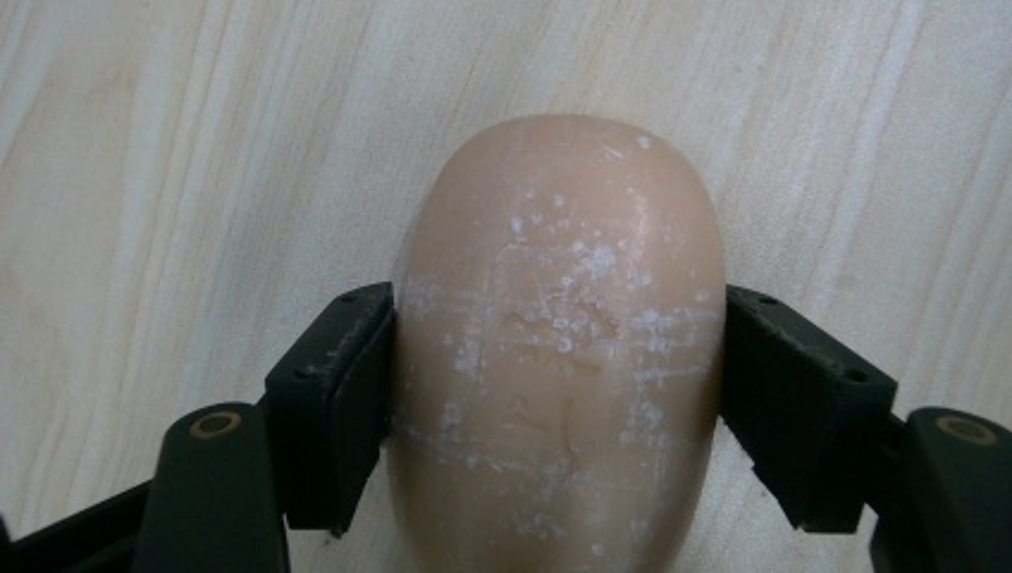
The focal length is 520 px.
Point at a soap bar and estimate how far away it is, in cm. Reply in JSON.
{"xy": [559, 282], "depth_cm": 7.3}
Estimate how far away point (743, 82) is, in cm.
10.6
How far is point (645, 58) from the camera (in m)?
0.108
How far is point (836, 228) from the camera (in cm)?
10.6
